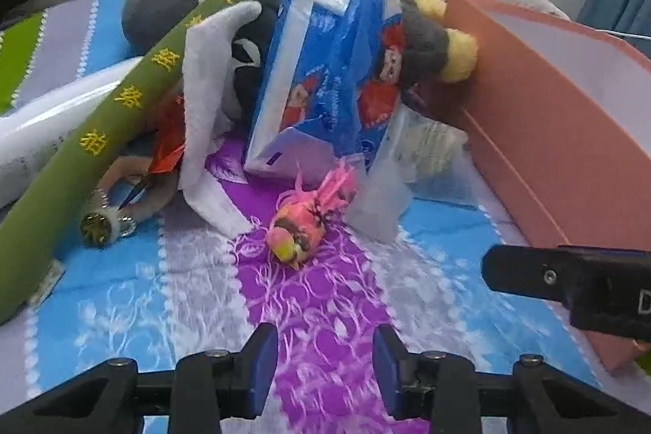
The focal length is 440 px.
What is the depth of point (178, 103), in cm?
26.3
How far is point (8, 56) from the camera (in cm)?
34.5
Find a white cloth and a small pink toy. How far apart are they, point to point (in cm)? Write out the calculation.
White cloth: pixel (207, 62), depth ≈ 23.3 cm
Small pink toy: pixel (298, 227), depth ≈ 24.5 cm
Gap in the image plane ≈ 10.8 cm
Depth gap = 24.5 - 23.3 = 1.2 cm
Straight-line distance = sqrt(gap in the image plane^2 + depth gap^2) = sqrt(10.8^2 + 1.2^2) = 10.9 cm
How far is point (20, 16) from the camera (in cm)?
38.5
